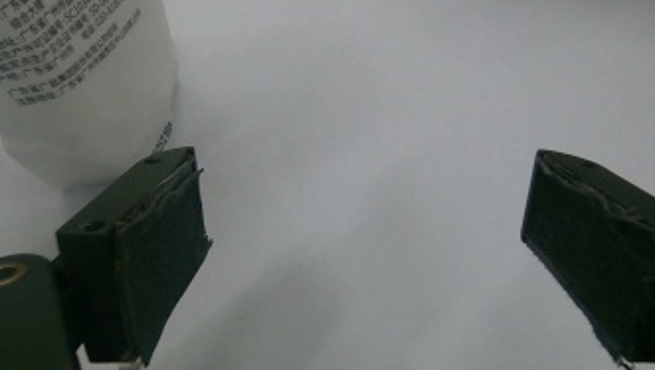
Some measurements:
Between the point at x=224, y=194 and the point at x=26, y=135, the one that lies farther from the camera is the point at x=224, y=194.
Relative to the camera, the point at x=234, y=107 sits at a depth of 17.7 centimetres.
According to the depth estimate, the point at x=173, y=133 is 16.7 centimetres from the camera.
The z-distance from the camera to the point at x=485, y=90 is 20.1 centimetres.
